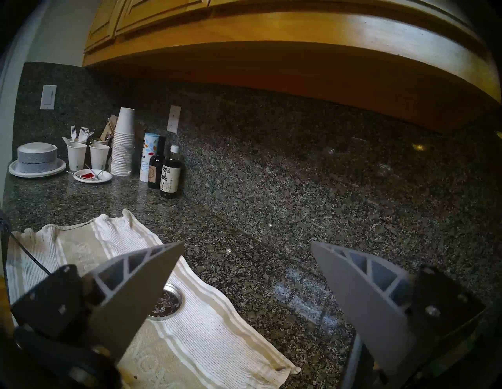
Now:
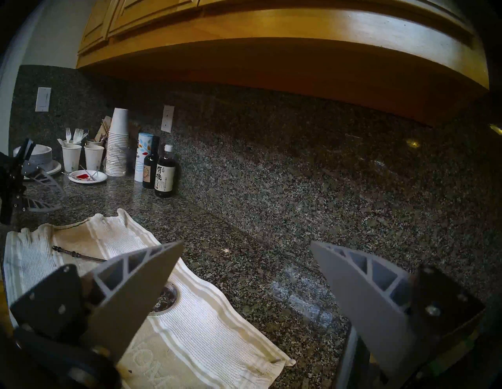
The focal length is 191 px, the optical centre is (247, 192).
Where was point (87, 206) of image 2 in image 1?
[92, 206]
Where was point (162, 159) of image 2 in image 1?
[167, 160]
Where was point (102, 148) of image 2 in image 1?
[108, 147]
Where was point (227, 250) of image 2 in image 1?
[232, 254]
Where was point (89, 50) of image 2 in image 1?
[95, 48]
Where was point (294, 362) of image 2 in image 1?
[299, 369]
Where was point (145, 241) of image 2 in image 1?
[150, 242]
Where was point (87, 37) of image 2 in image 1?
[93, 35]
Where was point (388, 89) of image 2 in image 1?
[401, 96]
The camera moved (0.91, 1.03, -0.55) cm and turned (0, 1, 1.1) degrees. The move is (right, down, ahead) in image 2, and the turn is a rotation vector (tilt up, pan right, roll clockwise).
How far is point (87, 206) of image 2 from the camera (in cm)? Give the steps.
In image 1: (92, 206)
Lens distortion: too large to triangulate
Depth by eye ≈ 53.5 cm
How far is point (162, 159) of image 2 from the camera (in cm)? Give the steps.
In image 1: (167, 160)
Lens distortion: small
With the camera's turn undone = (167, 160) rotated by (0, -1, -1.1) degrees = (162, 161)
Disparity in y = 161 - 159 = 2 px, too small to triangulate
Depth by eye ≈ 70.4 cm
